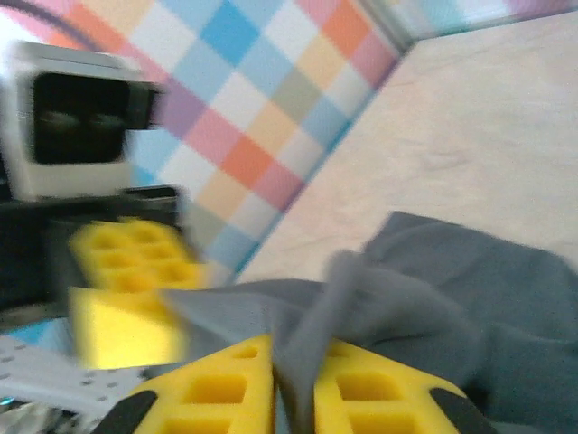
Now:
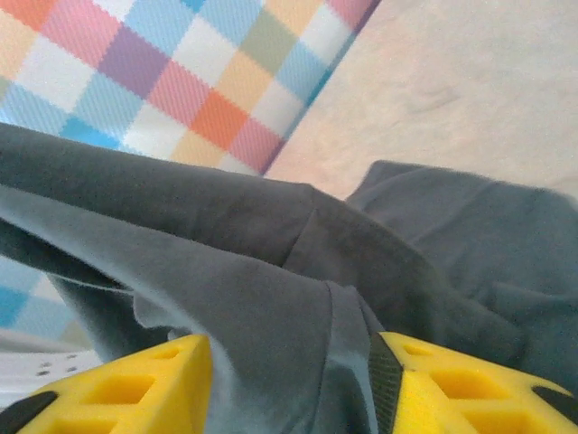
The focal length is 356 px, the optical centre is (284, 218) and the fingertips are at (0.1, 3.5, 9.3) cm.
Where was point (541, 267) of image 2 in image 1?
[541, 316]
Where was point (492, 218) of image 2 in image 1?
[501, 272]
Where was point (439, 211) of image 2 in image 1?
[454, 262]
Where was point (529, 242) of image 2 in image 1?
[532, 295]
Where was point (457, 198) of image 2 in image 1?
[469, 252]
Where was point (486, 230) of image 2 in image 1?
[495, 282]
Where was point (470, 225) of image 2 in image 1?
[481, 277]
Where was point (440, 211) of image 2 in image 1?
[454, 262]
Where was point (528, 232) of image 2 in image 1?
[531, 286]
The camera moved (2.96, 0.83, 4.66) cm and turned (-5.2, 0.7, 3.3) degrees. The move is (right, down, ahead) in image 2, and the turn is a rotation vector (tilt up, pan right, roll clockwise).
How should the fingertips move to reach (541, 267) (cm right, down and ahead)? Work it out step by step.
Match in image 1: (541, 316)
Lens distortion: small
Corrected for the turn = (541, 316) rotated by (5.2, -0.7, -3.3) degrees = (534, 267)
Shift in x = 534 - 541 = -7 px, too small to triangulate
Estimated depth ≈ 22.6 cm
Right of the camera ≈ 16.5 cm
Down from the camera ≈ 3.1 cm
Offset = (right, down, depth) - fingertips = (16.5, 3.1, 22.6) - (0.1, 3.5, 9.3) = (16.4, -0.4, 13.3) cm
Between the fingers? no
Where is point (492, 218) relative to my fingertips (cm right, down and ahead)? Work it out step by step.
Match in image 1: (501, 272)
Lens distortion: small
Corrected for the turn = (501, 272) rotated by (5.2, -0.7, -3.3) degrees = (495, 227)
Shift in y = 227 - 218 = 9 px, too small to triangulate
Estimated depth ≈ 27.7 cm
Right of the camera = (x - centre x) * depth / focal length = (492 - 284) * 27.7 / 356 = 16.2 cm
Down from the camera = (y - centre y) * depth / focal length = (218 - 218) * 27.7 / 356 = 0.0 cm
Offset = (right, down, depth) - fingertips = (16.2, 0.0, 27.7) - (0.1, 3.5, 9.3) = (16.1, -3.5, 18.4) cm
Between the fingers? no
